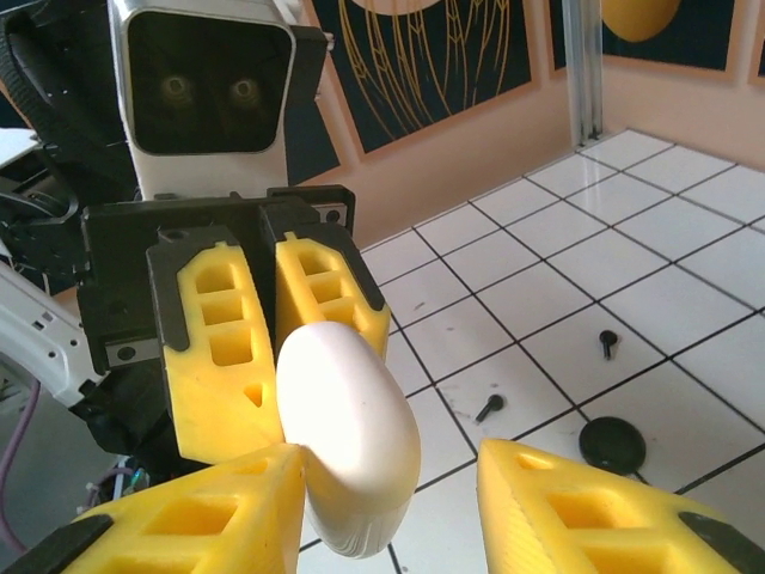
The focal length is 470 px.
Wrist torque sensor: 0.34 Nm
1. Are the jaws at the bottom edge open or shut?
The jaws at the bottom edge are open.
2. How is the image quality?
Slightly grainy and soft
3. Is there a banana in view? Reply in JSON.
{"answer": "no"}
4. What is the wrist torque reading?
0.34 Nm
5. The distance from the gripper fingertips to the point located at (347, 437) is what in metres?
0.013 m
